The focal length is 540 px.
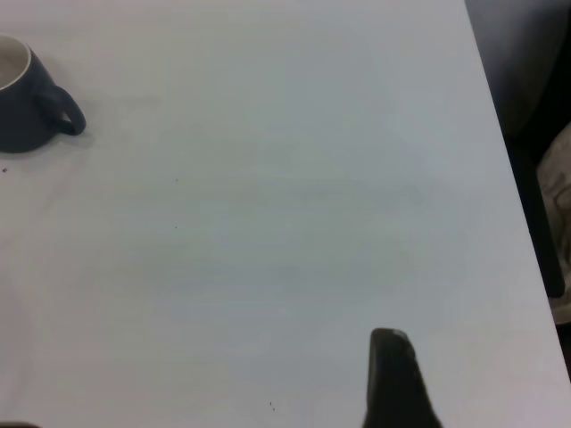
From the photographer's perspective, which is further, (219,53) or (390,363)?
(219,53)

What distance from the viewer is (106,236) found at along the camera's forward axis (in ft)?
1.709

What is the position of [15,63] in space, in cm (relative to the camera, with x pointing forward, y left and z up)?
(52.3, 25.3, 14.8)

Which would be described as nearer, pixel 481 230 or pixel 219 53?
pixel 481 230

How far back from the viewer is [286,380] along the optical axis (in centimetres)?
46.1

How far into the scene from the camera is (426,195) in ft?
1.806

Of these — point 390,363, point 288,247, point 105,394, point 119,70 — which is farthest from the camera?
point 119,70

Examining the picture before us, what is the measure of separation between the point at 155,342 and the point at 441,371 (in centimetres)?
24.7

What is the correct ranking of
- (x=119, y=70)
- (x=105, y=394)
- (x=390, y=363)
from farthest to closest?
(x=119, y=70), (x=105, y=394), (x=390, y=363)

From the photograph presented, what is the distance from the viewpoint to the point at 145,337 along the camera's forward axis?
47.6 centimetres

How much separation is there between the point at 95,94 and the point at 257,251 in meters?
0.262

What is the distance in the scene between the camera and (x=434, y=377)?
18.30 inches

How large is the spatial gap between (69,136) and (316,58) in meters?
0.289

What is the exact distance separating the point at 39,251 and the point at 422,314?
1.174 feet

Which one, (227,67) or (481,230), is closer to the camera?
(481,230)

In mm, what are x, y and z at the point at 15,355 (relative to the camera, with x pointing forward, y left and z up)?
(466, 225, -117)

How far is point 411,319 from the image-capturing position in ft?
1.603

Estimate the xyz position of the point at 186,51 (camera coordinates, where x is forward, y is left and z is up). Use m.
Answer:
(0.637, 0.109, 0.196)

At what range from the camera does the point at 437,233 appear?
530 millimetres

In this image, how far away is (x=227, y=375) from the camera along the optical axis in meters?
0.462

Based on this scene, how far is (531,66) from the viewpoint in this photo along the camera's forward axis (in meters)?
1.089

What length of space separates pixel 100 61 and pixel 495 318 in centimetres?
49.9

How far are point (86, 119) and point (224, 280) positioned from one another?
0.789 feet
